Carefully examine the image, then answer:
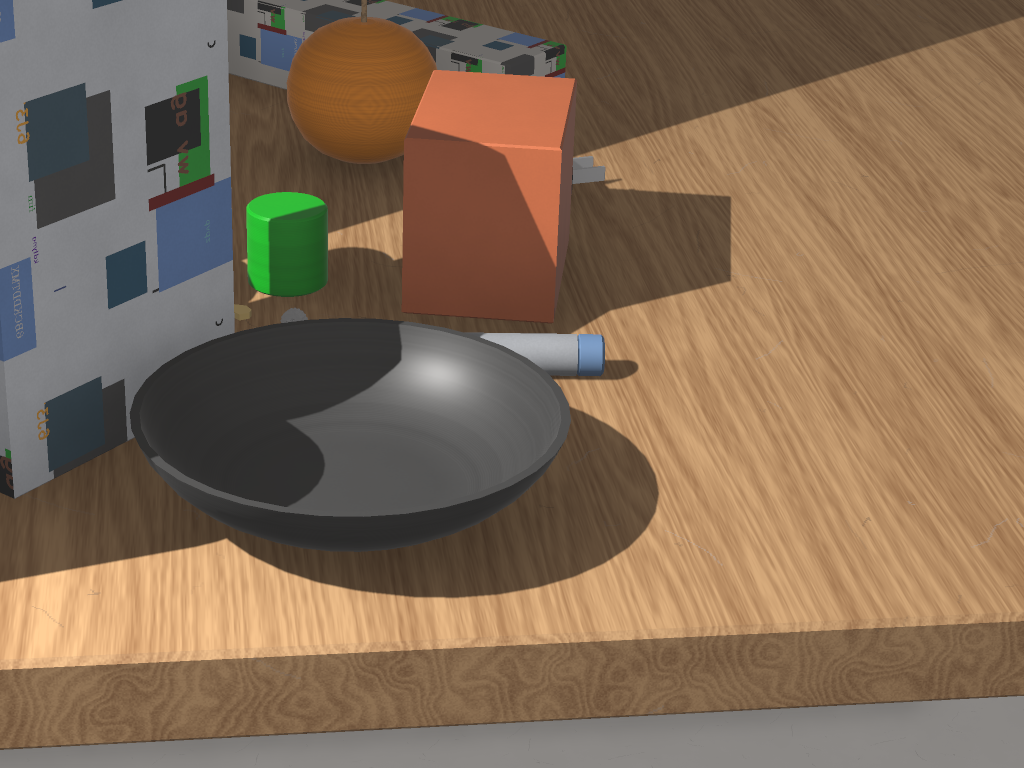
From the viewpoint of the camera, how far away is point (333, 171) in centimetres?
93.6

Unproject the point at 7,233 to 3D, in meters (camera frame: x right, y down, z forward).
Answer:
(-0.149, -0.045, 0.628)

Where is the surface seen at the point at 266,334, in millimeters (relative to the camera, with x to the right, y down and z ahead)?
(-82, -17, 709)

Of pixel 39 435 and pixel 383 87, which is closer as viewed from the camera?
pixel 39 435

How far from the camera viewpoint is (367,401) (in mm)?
712

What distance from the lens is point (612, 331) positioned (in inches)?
31.23

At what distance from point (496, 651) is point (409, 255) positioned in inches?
8.94

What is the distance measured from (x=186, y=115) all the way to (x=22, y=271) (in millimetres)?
79

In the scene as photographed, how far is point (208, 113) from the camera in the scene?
0.687m

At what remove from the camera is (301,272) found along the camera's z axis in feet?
2.648

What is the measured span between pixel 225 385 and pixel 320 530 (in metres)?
0.110

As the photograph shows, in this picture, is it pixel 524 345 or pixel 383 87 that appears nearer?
pixel 524 345

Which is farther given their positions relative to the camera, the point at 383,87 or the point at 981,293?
the point at 383,87

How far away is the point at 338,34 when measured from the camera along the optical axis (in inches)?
36.08

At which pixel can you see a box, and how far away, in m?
(488,196), 0.777 m

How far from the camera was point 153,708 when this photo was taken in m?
0.595

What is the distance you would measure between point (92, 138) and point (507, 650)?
0.201 m

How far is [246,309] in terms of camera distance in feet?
2.598
